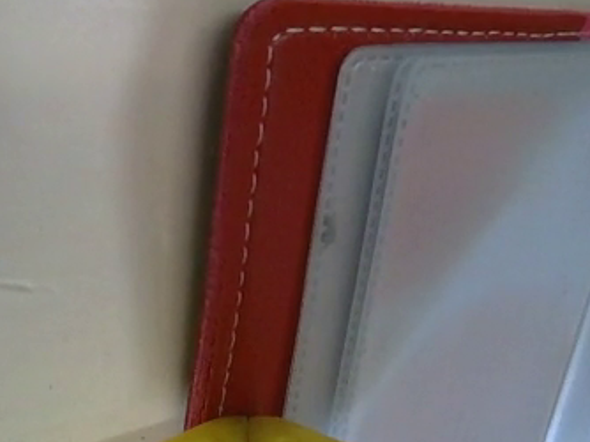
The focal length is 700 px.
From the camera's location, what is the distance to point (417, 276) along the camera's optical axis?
3.92 inches

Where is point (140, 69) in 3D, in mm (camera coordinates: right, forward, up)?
(-16, 69, 15)

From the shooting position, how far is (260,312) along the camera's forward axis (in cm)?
8.6

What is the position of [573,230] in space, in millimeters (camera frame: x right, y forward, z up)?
(47, 122, -2)

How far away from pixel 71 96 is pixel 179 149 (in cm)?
1.4

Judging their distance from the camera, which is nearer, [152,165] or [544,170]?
[152,165]

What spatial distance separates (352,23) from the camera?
78 millimetres

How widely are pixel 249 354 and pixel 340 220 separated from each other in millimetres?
20

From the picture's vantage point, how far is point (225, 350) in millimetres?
86

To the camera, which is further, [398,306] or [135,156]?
[398,306]

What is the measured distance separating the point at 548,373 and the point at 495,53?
7.1 centimetres

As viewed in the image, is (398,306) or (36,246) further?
(398,306)

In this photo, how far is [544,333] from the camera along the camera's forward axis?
130mm

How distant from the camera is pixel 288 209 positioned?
0.267ft

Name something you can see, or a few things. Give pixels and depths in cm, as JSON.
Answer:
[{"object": "light card holder", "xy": [242, 214], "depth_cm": 7.9}]

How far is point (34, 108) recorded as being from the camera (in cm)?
6.4

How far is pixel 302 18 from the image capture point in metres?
0.073
